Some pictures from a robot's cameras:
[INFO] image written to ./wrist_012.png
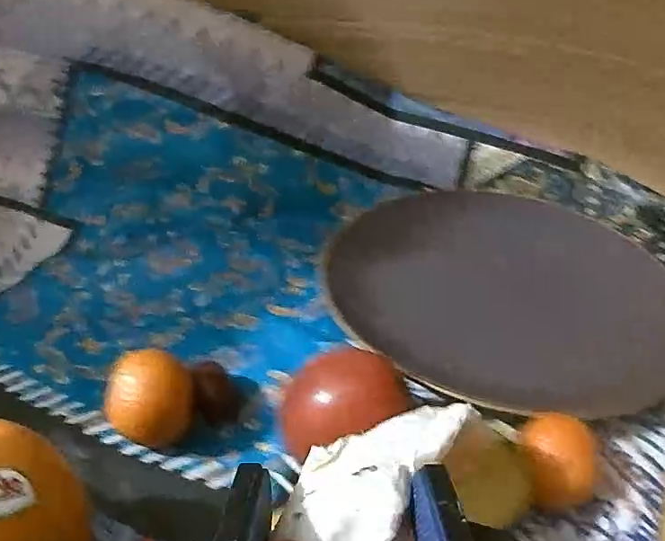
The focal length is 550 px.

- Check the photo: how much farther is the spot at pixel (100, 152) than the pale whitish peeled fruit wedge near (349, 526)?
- 22.8 centimetres.
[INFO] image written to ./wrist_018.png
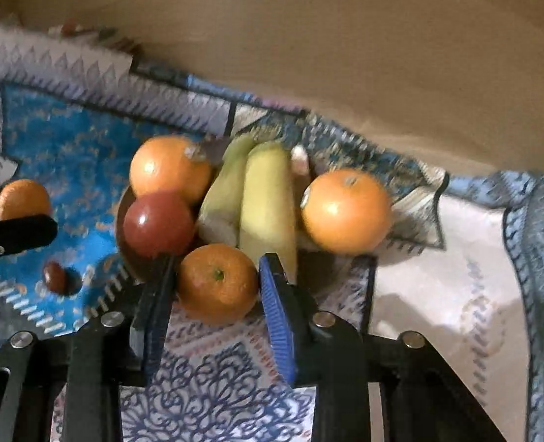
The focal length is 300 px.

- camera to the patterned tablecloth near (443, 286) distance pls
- I'd estimate 21.9 centimetres.
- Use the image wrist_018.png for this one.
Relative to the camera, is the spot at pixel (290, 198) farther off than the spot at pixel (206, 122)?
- No
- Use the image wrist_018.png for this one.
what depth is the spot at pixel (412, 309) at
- I'd estimate 20.6 centimetres.
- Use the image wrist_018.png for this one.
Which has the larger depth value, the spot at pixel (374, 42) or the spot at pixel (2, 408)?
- The spot at pixel (374, 42) sits farther back.
